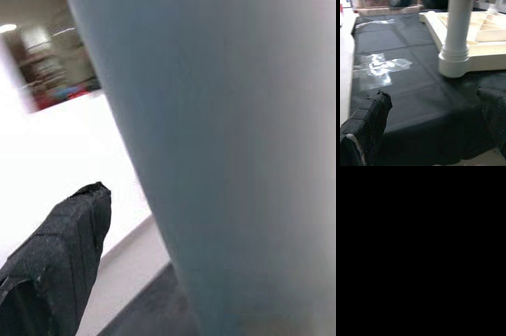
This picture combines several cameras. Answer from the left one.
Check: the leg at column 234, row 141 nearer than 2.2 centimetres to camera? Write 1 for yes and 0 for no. 0
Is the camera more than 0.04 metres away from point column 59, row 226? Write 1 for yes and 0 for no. 1
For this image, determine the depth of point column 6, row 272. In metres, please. 0.065 metres
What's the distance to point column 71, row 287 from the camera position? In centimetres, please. 7.0 centimetres
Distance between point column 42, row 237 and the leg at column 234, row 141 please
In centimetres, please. 5.6 centimetres
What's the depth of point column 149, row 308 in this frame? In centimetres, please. 28.6 centimetres
